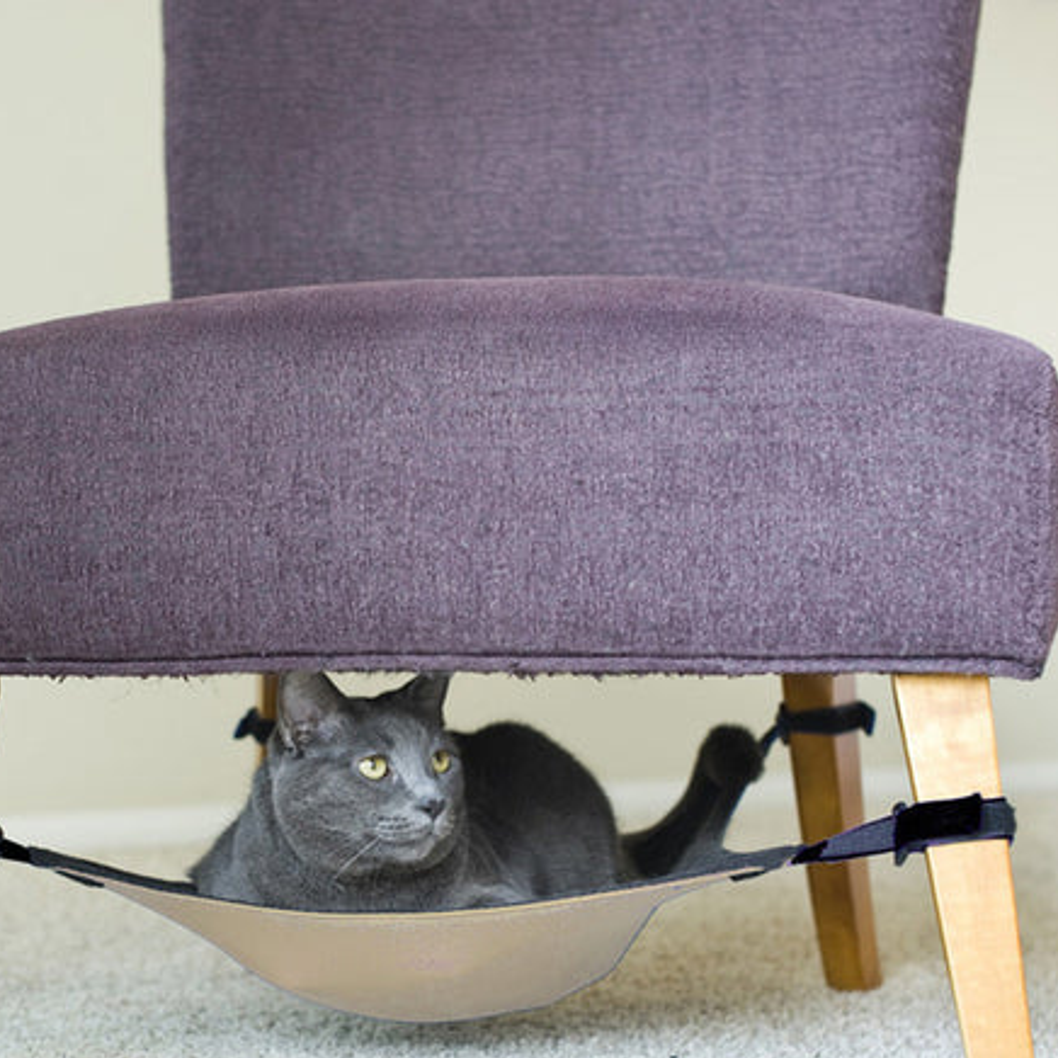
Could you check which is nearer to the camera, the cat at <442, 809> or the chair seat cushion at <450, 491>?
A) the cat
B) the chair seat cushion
B

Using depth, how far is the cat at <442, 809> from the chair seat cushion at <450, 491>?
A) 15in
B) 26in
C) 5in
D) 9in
D

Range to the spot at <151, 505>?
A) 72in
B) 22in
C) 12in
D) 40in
D

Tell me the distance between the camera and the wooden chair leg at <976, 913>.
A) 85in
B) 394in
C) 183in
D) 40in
D

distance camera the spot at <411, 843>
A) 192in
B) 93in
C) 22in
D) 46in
D

